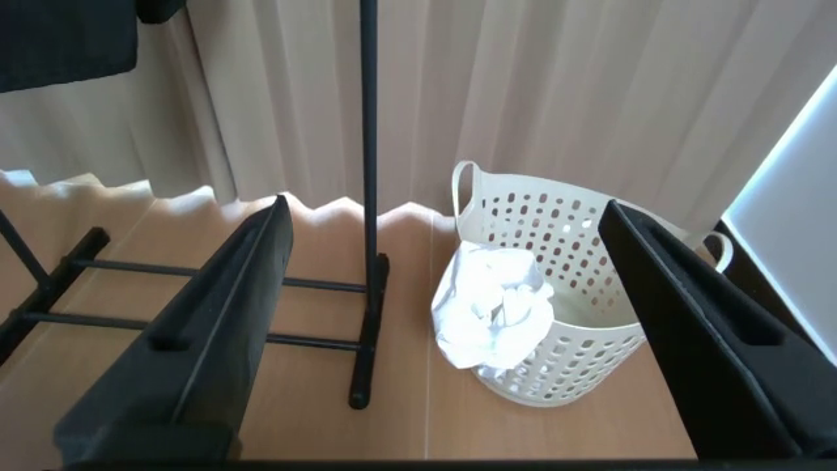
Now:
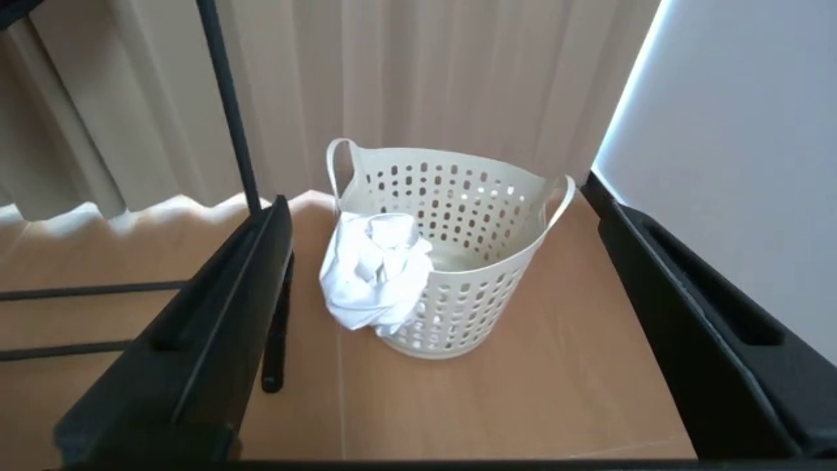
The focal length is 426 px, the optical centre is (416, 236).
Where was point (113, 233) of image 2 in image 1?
[222, 219]
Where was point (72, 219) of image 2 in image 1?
[191, 200]
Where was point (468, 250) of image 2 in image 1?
[575, 291]
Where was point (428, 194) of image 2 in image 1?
[541, 226]
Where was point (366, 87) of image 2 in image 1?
[489, 105]
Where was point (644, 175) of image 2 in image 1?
[792, 237]
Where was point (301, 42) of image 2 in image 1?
[431, 54]
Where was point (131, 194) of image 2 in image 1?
[243, 185]
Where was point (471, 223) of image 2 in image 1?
[583, 263]
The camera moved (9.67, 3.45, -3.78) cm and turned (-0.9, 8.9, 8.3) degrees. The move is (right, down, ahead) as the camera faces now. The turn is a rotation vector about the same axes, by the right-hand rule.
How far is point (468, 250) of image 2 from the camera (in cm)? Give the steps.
Same point in image 1: (575, 291)
Lens distortion: small
Corrected for the turn = (575, 291) rotated by (0.9, -8.9, -8.3) degrees = (509, 264)
Shift in x = 509 − 468 = 41 px
Pixels from centre = 509 − 416 = 93 px
Depth = (focal length × move right − pixels from centre × move ahead) ÷ shift = (426 × 9.67 − 93 × (-3.78)) ÷ 41 = (4119.42 − (-351.54)) ÷ 41 = 4470.96 ÷ 41 = 109.0 cm
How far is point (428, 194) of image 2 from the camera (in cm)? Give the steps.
Same point in image 1: (541, 226)
Lens distortion: small
Corrected for the turn = (541, 226) rotated by (0.9, -8.9, -8.3) degrees = (469, 207)
Shift in x = 469 − 428 = 41 px
Pixels from centre = 469 − 416 = 53 px
Depth = (focal length × move right − pixels from centre × move ahead) ÷ shift = (426 × 9.67 − 53 × (-3.78)) ÷ 41 = (4119.42 − (-200.34)) ÷ 41 = 4319.76 ÷ 41 = 105.4 cm
